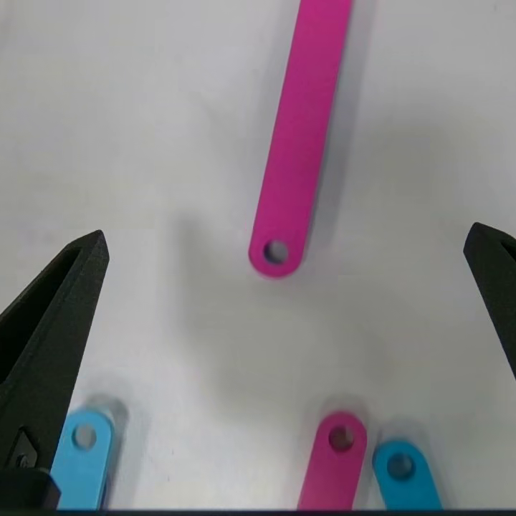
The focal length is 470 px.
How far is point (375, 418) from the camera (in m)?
0.168
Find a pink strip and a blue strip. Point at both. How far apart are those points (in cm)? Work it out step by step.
Pink strip: at (312, 74), depth ≈ 17.6 cm
Blue strip: at (400, 464), depth ≈ 16.3 cm
Difference in the image plane ≈ 14.5 cm
Depth difference = 17.6 - 16.3 = 1.3 cm
Distance = √(difference in the image plane² + depth difference²) = √(14.5² + 1.3²) = 14.6 cm
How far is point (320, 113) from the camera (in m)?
0.174
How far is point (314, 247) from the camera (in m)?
0.180
